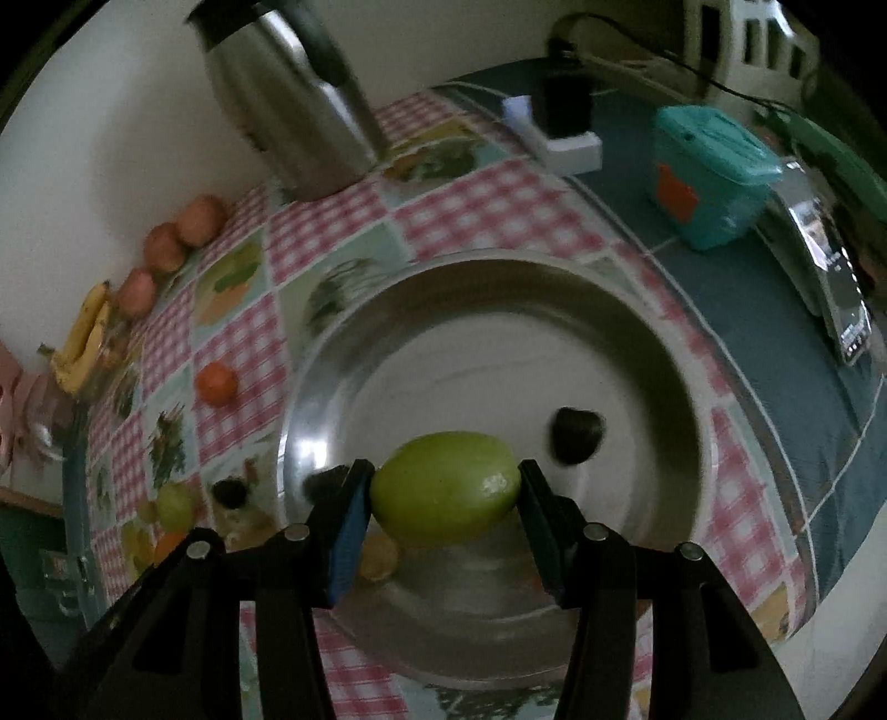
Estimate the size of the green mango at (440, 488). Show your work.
Real span ~ 4.9 cm
Edge pixels: (371, 503), (519, 473)
Span in pixels = sqrt((519 - 371)**2 + (503 - 473)**2) = 151 px
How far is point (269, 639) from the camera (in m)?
0.04
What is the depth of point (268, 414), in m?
0.23
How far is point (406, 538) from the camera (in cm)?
10.0
